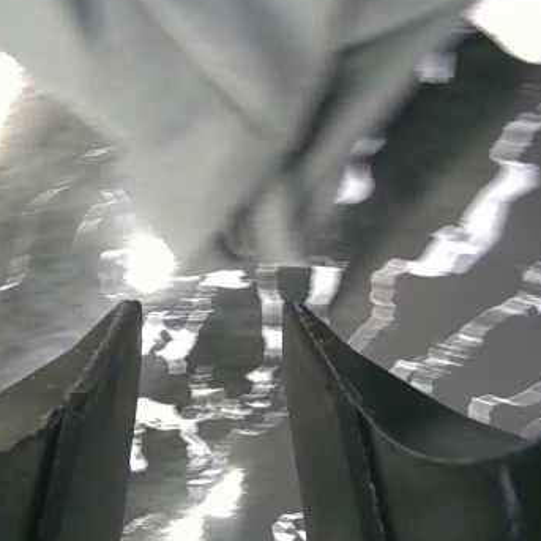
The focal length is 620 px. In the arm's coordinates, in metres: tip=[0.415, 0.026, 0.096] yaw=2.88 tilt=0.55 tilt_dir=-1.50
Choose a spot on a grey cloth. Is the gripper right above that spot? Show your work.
Grey cloth: at (234, 8)
Going straight down, the gripper lands at: (251, 224)
Gap right in the image ≈ -0.007 m
Gap up in the image ≈ 0.069 m
Image right, in the arm's axes = (cos(yaw), sin(yaw)) = (cos(2.88), sin(2.88)) = (-0.966, 0.259)
Image up, in the arm's axes = (-sin(yaw), cos(yaw)) = (-0.259, -0.966)
Move = gap right * image right + gap up * image up = -0.007 * (-0.966, 0.259) + 0.069 * (-0.259, -0.966) = (-0.011, -0.068) m
New position = tip + move = (0.415, 0.026) + (-0.011, -0.068) = (0.404, -0.042) m
Length of the move = sqrt((-0.011)^2 + (-0.068)^2) = 0.069 m
Lined up (within 0.02 m)? 0.069 >= 0.02, so no
